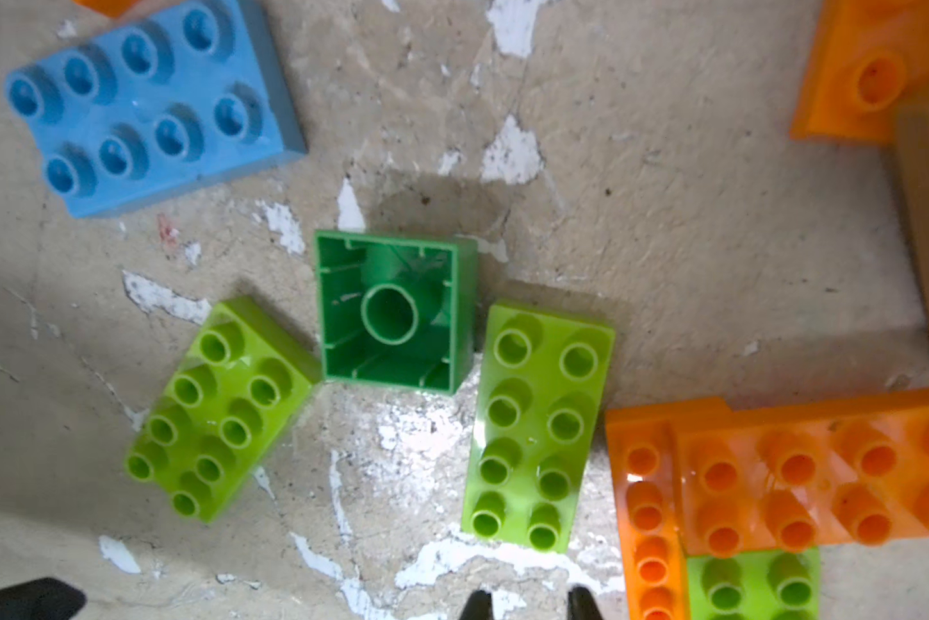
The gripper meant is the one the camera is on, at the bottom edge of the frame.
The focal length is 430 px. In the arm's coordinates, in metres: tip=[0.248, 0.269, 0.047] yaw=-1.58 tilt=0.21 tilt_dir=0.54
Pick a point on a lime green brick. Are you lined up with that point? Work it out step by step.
Lime green brick: pixel (244, 378)
Where the gripper would land: (537, 547)
Gap right in the picture ≈ -0.083 m
Gap up in the picture ≈ 0.038 m
Picture right, in the arm's axes = (cos(yaw), sin(yaw)) = (cos(-1.58), sin(-1.58)) = (-0.009, -1.000)
Picture up, in the arm's axes = (-sin(yaw), cos(yaw)) = (1.000, -0.009)
Move = gap right × picture right + gap up × picture up = -0.083 × (-0.009, -1.000) + 0.038 × (1.000, -0.009) = (0.039, 0.083) m
Goal = tip + move = (0.248, 0.269) + (0.039, 0.083) = (0.287, 0.352) m
Length of the move = √(0.039² + 0.083²) = 0.092 m
Lined up (within 0.02 m)? 0.092 ≥ 0.02, so no
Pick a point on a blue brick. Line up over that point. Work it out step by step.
Blue brick: pixel (159, 108)
Where the gripper would land: (537, 547)
Gap right in the picture ≈ -0.091 m
Gap up in the picture ≈ 0.100 m
Picture right, in the arm's axes = (cos(yaw), sin(yaw)) = (cos(-1.58), sin(-1.58)) = (-0.009, -1.000)
Picture up, in the arm's axes = (-sin(yaw), cos(yaw)) = (1.000, -0.009)
Move = gap right × picture right + gap up × picture up = -0.091 × (-0.009, -1.000) + 0.100 × (1.000, -0.009) = (0.101, 0.090) m
Goal = tip + move = (0.248, 0.269) + (0.101, 0.090) = (0.349, 0.359) m
Length of the move = √(0.101² + 0.090²) = 0.135 m
Lined up to begin with (within 0.02 m)? 0.135 ≥ 0.02, so no
